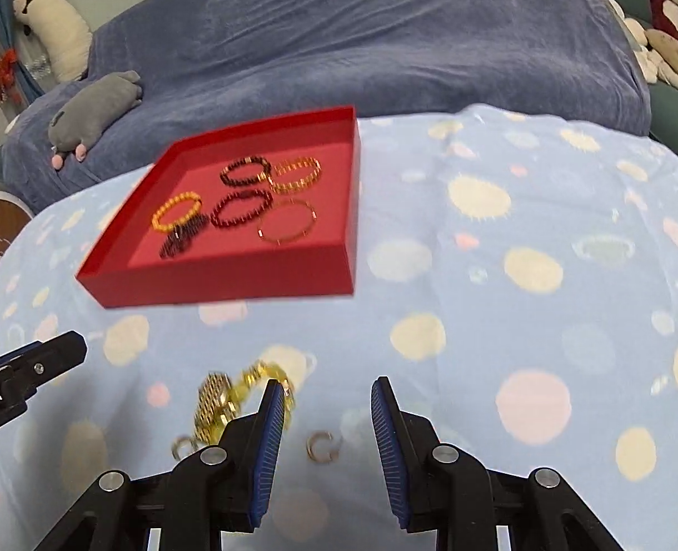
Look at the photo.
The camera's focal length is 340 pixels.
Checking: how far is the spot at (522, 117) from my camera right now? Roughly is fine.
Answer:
Around 41 centimeters
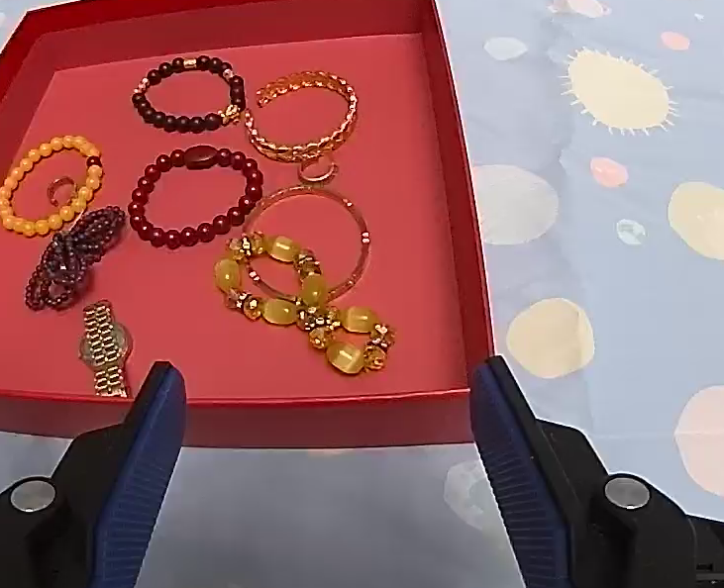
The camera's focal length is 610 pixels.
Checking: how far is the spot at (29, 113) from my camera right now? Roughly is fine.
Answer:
Around 31 centimeters
